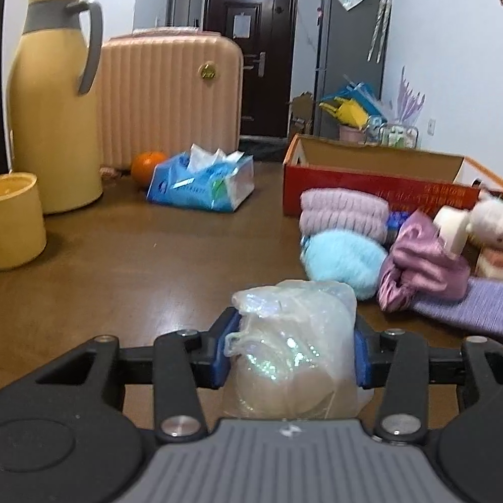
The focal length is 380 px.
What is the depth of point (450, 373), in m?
0.093
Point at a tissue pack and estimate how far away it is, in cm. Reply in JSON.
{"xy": [204, 182], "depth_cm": 49.2}
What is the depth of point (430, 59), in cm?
197.3
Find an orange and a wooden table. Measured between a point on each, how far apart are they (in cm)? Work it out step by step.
Orange: pixel (147, 167), depth ≈ 54.0 cm
Wooden table: pixel (118, 280), depth ≈ 32.4 cm
Gap in the image plane ≈ 15.0 cm
Depth gap = 54.0 - 32.4 = 21.6 cm
Total distance = √(gap in the image plane² + depth gap²) = √(15.0² + 21.6²) = 26.3 cm
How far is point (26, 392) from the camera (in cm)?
5.8
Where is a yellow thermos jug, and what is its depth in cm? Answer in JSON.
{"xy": [55, 99], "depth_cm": 39.1}
